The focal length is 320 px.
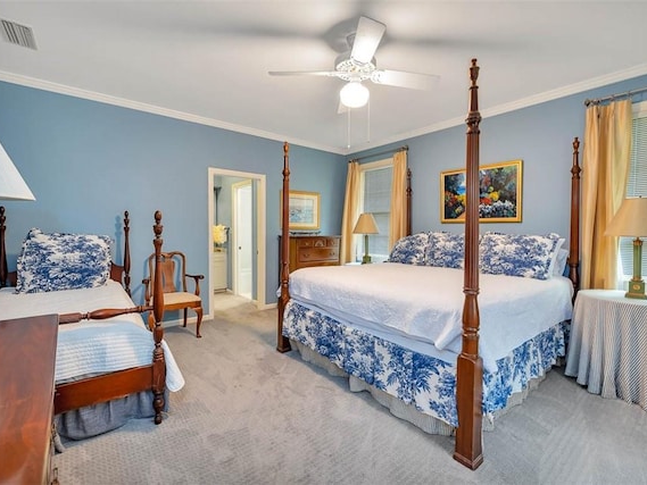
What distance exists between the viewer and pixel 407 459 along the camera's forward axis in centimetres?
173

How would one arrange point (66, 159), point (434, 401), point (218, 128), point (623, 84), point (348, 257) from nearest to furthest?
1. point (434, 401)
2. point (623, 84)
3. point (66, 159)
4. point (218, 128)
5. point (348, 257)

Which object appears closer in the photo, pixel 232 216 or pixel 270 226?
pixel 270 226

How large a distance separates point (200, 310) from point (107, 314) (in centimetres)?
184

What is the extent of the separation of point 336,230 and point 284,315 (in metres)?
2.68

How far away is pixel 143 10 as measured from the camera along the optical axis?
2.08 meters

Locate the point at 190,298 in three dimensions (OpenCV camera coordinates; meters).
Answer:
(-1.49, 0.63, 3.71)

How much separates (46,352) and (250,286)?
16.3ft

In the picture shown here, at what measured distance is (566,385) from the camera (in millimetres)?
2465

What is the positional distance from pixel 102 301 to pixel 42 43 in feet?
6.51

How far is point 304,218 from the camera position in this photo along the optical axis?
5231 mm

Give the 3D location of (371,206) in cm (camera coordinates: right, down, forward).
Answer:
(78, -58, 520)

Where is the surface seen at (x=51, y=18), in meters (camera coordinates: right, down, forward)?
(-1.79, -1.48, 2.20)

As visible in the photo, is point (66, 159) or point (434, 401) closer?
point (434, 401)

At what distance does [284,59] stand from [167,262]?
8.88 feet

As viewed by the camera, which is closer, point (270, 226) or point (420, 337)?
point (420, 337)

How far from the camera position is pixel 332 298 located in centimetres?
259

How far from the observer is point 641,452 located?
1706 millimetres

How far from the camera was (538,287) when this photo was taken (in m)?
2.37

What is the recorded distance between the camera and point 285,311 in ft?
10.4

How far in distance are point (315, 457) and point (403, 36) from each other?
8.94 ft

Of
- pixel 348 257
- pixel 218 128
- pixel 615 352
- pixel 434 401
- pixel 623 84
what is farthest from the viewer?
pixel 348 257

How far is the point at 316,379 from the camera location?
2.64m
